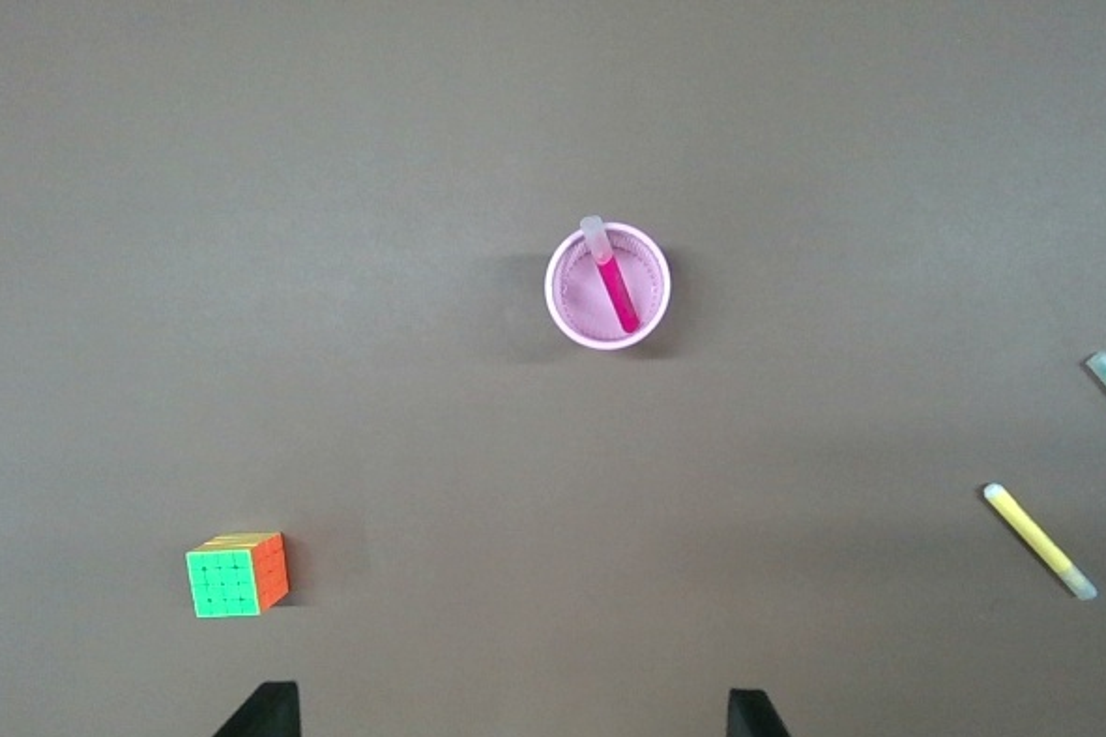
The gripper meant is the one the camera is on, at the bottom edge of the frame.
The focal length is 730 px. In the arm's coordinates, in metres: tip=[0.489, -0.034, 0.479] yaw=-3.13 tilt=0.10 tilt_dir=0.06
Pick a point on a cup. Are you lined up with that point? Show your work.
Cup: pixel (558, 309)
Going straight down, the gripper lands at: (602, 475)
Error right in the image ≈ -0.025 m
Error up in the image ≈ 0.135 m
Image right, in the arm's axes = (cos(yaw), sin(yaw)) = (cos(-3.13), sin(-3.13)) = (-1.000, -0.012)
Image up, in the arm's axes = (-sin(yaw), cos(yaw)) = (0.012, -1.000)
Move = error right * image right + error up * image up = -0.025 * (-1.000, -0.012) + 0.135 * (0.012, -1.000) = (0.027, -0.135) m
Goal = tip + move = (0.489, -0.034) + (0.027, -0.135) = (0.516, -0.169) m
Distance to move = sqrt(0.027^2 + (-0.135)^2) = 0.138 m
Lined up (within 0.02 m)? 0.138 >= 0.02, so no
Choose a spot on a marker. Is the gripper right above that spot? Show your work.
Marker: pixel (618, 298)
Going straight down, the gripper lands at: (602, 475)
Error right in the image ≈ 0.018 m
Error up in the image ≈ 0.147 m
Image right, in the arm's axes = (cos(yaw), sin(yaw)) = (cos(-3.13), sin(-3.13)) = (-1.000, -0.012)
Image up, in the arm's axes = (-sin(yaw), cos(yaw)) = (0.012, -1.000)
Move = error right * image right + error up * image up = 0.018 * (-1.000, -0.012) + 0.147 * (0.012, -1.000) = (-0.016, -0.147) m
Goal = tip + move = (0.489, -0.034) + (-0.016, -0.147) = (0.473, -0.181) m
Distance to move = sqrt((-0.016)^2 + (-0.147)^2) = 0.148 m
Lined up (within 0.02 m)? 0.148 >= 0.02, so no
